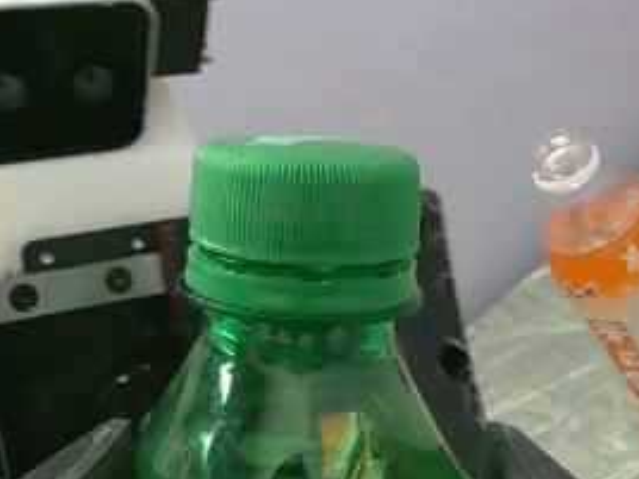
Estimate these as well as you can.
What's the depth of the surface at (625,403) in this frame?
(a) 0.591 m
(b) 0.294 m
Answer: a
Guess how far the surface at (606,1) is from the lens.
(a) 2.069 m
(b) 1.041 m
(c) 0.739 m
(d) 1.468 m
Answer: c
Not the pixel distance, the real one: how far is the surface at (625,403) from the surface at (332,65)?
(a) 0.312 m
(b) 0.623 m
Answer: a
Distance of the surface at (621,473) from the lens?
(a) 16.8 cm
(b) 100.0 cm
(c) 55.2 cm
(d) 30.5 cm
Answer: c
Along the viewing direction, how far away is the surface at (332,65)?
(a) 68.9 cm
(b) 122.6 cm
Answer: a
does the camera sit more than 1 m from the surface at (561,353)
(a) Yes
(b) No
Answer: b
